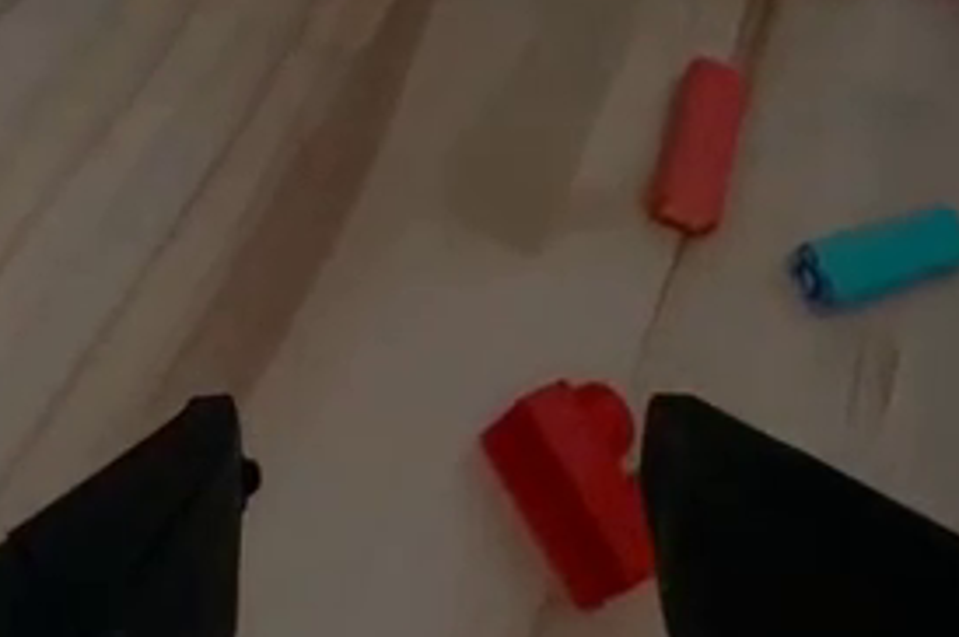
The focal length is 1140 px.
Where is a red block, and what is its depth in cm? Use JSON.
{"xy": [575, 481], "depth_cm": 33.5}
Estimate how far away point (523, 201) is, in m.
0.417
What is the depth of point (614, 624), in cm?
35.2
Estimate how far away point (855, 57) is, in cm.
49.0
